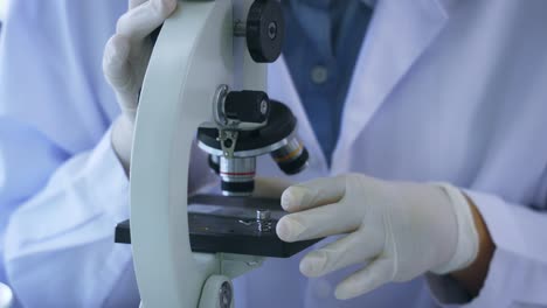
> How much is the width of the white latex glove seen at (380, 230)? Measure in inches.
3.7 in
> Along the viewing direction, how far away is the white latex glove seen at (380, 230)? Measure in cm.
73.3 cm
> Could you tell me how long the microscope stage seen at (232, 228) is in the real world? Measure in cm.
15.2 cm
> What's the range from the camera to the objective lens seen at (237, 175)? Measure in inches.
27.7 in
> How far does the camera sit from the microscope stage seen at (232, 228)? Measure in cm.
66.7 cm
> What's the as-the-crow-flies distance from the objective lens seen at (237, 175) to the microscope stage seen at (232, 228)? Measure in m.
0.054 m
